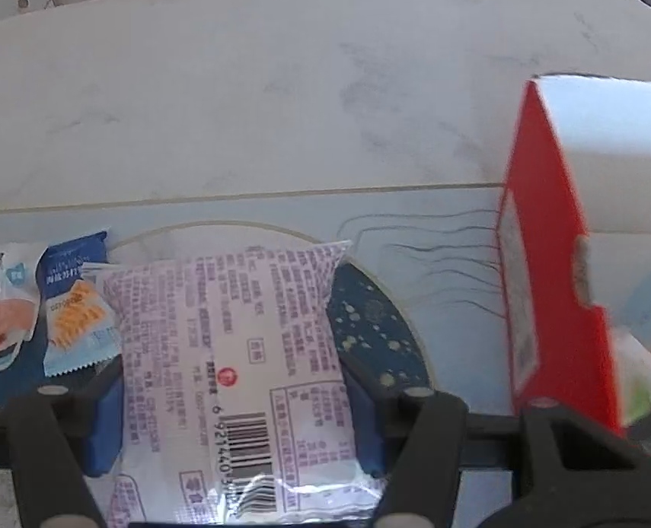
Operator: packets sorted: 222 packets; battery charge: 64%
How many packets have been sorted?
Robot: 222 packets have been sorted.
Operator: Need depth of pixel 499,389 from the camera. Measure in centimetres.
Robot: 27.2 centimetres.
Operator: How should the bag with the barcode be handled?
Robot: Grip it gently so the soft plastic packaging doesn't tear.
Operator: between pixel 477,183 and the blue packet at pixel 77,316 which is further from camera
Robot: Pixel 477,183.
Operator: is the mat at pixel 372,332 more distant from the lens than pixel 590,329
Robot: Yes.
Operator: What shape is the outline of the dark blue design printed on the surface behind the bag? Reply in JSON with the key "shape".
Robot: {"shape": "circle"}
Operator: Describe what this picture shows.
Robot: A gripper's dark jaws are around a plastic bag with purple printing, with small snack packets to the left and an open red box to the right, on a pale patterned surface.
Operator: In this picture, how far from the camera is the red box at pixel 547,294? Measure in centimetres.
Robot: 22.2 centimetres.
